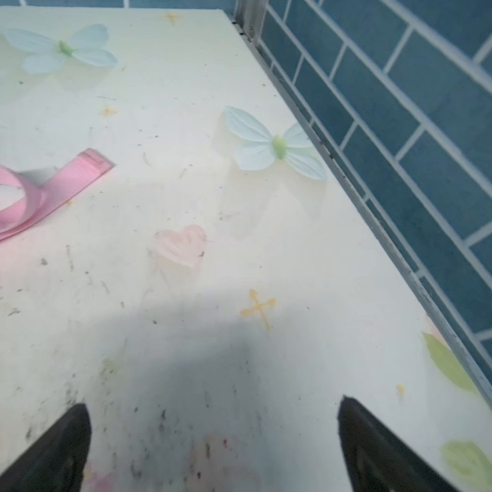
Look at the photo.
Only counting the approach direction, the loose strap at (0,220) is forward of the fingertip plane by 114 millimetres.
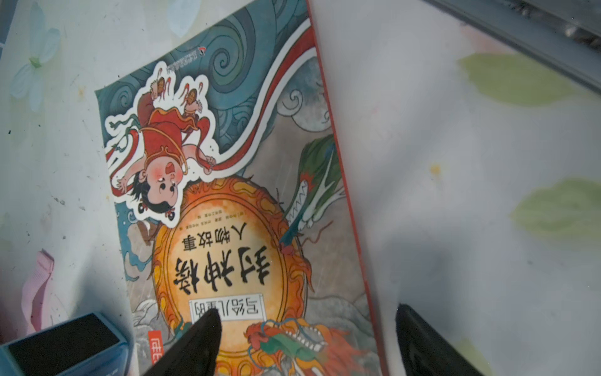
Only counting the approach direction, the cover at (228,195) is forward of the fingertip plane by 60 millimetres.
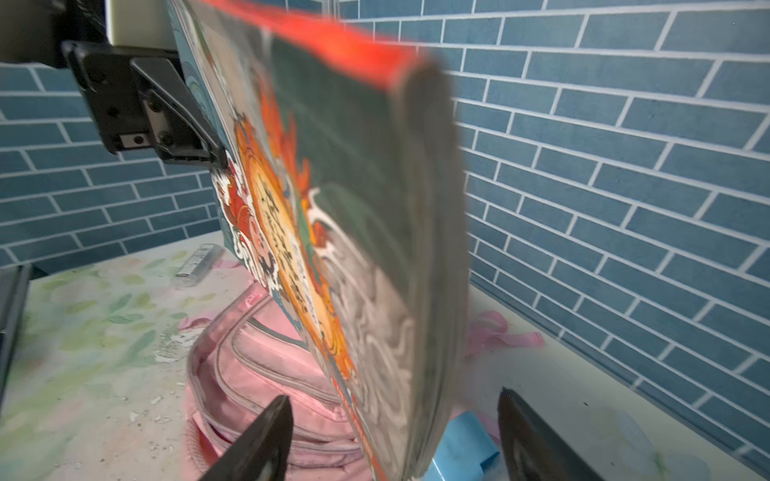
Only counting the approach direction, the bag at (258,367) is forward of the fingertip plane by 184 millimetres.
